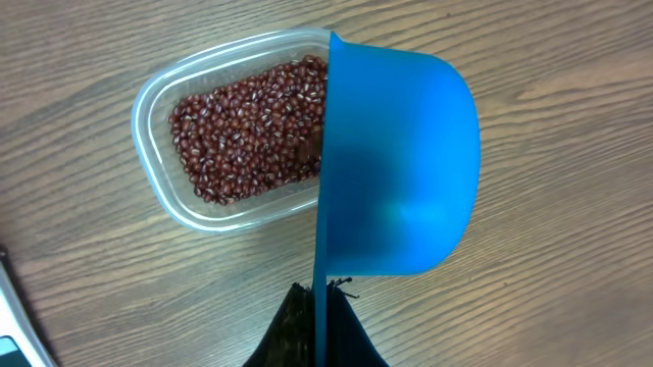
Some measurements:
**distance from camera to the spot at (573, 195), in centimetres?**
The camera is 35 centimetres from the spot at (573, 195).

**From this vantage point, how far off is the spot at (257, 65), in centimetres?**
24 centimetres, roughly.

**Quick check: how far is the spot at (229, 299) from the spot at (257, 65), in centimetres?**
About 21 centimetres, straight-line.

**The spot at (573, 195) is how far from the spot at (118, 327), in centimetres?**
Roughly 47 centimetres.

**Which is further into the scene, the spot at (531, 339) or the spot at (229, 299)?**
I'd go with the spot at (531, 339).

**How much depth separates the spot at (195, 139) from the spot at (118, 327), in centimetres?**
4 centimetres.

